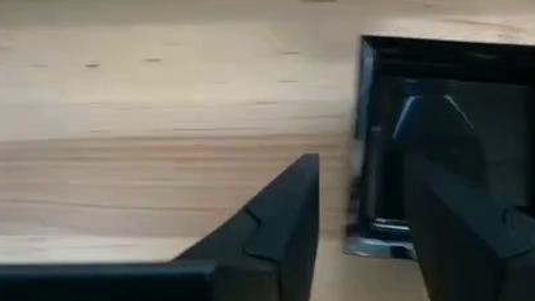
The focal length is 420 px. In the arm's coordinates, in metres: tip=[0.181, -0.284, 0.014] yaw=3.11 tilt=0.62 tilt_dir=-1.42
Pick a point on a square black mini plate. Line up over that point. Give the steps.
Square black mini plate: at (503, 81)
Going straight down, the gripper lands at: (369, 171)
Offset right in the image: about 0.041 m
Offset up in the image: about 0.028 m
Image right, in the arm's axes = (cos(yaw), sin(yaw)) = (cos(3.11), sin(3.11)) = (-1.000, 0.032)
Image up, in the arm's axes = (-sin(yaw), cos(yaw)) = (-0.032, -1.000)
Move = offset right * image right + offset up * image up = 0.041 * (-1.000, 0.032) + 0.028 * (-0.032, -1.000) = (-0.042, -0.027) m
Goal = tip + move = (0.181, -0.284) + (-0.042, -0.027) = (0.139, -0.311) m
Length of the move = sqrt((-0.042)^2 + (-0.027)^2) = 0.050 m
Already lined up (within 0.02 m)? 0.050 >= 0.02, so no
